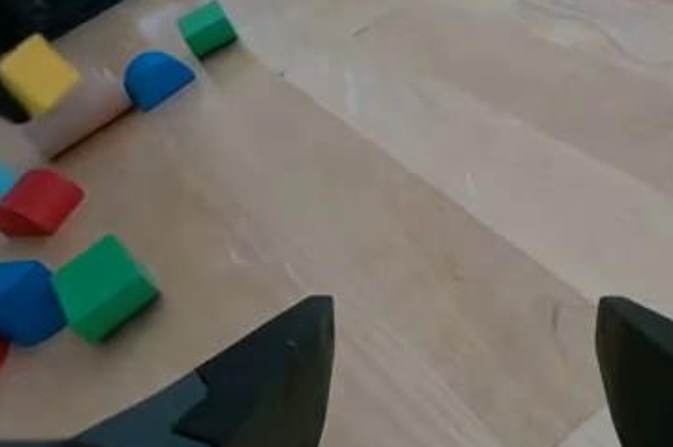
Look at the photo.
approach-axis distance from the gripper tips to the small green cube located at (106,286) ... 107 millimetres
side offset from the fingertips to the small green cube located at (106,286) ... 123 millimetres to the left
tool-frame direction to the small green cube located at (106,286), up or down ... down
